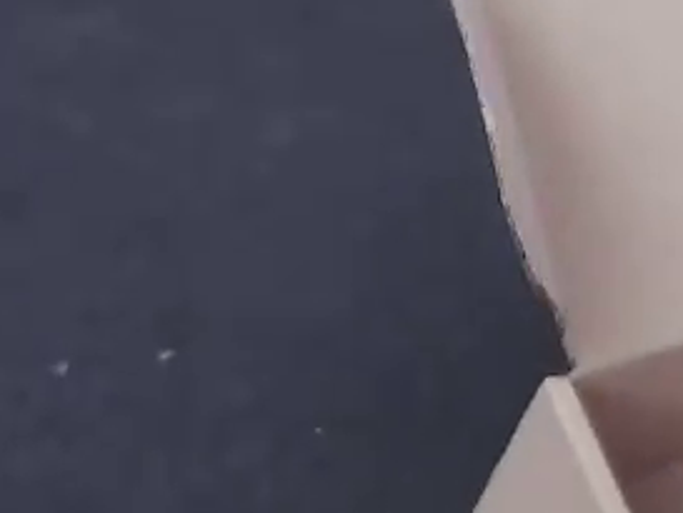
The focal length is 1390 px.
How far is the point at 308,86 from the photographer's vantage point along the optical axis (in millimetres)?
491

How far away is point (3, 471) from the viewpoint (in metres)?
0.391

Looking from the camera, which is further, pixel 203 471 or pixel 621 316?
pixel 203 471

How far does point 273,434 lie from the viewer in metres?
0.412

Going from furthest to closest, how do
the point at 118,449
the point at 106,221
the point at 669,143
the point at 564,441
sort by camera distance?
the point at 106,221 → the point at 118,449 → the point at 669,143 → the point at 564,441

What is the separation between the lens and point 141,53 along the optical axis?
48.8cm

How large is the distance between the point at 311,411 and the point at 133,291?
6.8 centimetres

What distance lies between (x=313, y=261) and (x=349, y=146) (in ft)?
0.164

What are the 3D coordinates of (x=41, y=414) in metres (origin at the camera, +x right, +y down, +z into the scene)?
(-0.089, 0.048, 0.404)

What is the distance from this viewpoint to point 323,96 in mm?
488

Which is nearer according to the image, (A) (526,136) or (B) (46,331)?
(A) (526,136)

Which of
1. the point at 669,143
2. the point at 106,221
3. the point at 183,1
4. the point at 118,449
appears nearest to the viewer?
the point at 669,143

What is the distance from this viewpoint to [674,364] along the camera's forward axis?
0.348 metres

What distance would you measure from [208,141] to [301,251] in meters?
0.053

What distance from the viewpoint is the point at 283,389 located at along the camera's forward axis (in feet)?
1.382

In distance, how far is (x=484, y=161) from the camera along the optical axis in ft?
1.583

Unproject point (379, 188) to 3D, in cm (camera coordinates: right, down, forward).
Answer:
(1.3, -2.3, 46.9)

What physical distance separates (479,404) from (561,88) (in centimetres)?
11.6

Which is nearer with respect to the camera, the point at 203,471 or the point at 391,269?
the point at 203,471

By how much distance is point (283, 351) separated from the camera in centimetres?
42.9

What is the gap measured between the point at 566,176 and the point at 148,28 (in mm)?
206

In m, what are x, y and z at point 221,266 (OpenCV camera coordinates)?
(-0.038, 0.003, 0.443)

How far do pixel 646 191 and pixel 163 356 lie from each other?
0.158 m
